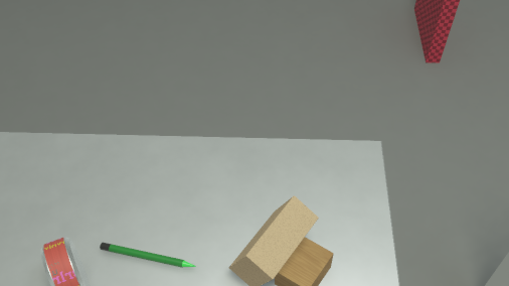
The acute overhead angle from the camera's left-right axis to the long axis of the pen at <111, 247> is 15°.
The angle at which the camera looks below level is 49°.
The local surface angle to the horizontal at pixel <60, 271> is 29°.
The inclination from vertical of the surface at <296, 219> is 64°.
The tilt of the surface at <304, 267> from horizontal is 0°.
